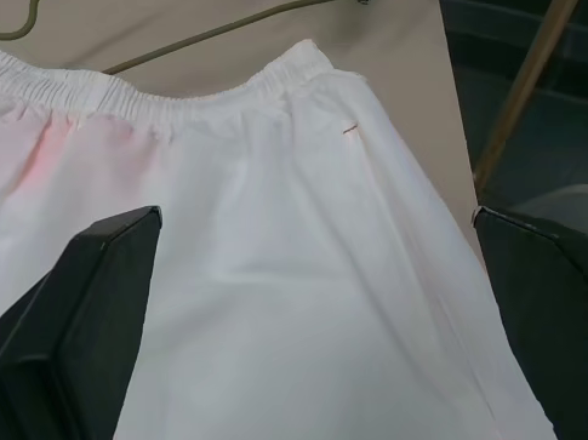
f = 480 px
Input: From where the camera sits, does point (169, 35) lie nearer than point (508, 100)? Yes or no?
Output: yes
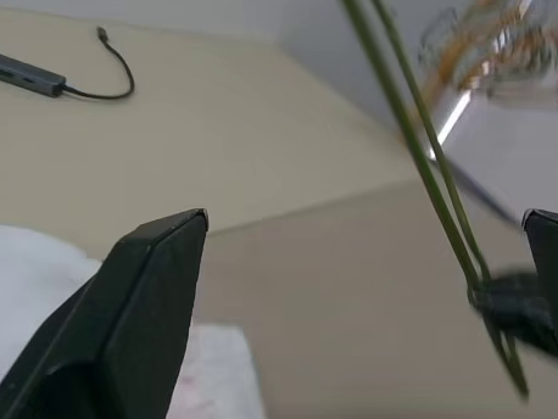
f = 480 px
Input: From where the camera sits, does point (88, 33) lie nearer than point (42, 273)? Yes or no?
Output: no
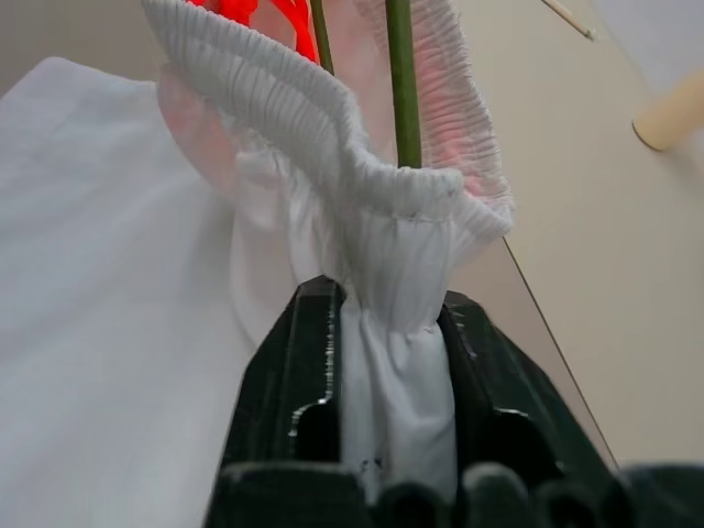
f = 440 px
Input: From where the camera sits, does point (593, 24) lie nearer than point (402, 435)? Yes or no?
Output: no
